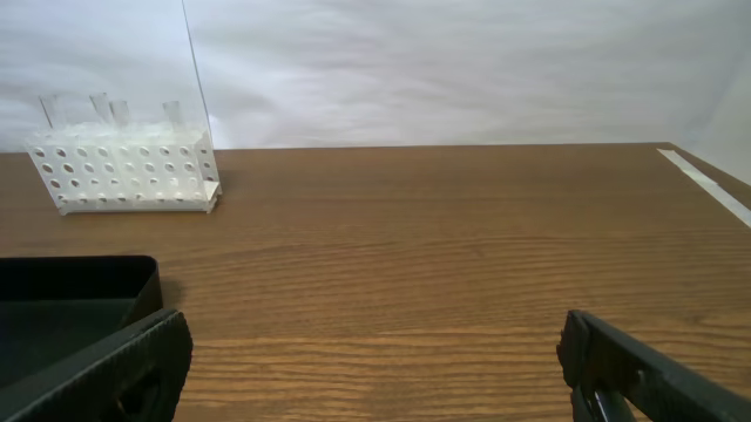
Prompt: how far is the rack at 124,170 in front of gripper along the direction its pointing
Reply in plain English.
Response: I'd say 29.1 cm.

Prompt: Please report the left/right offset of the rack at 124,170 from the gripper. Reply in plain English.
Response: It comes to 29.6 cm to the left.

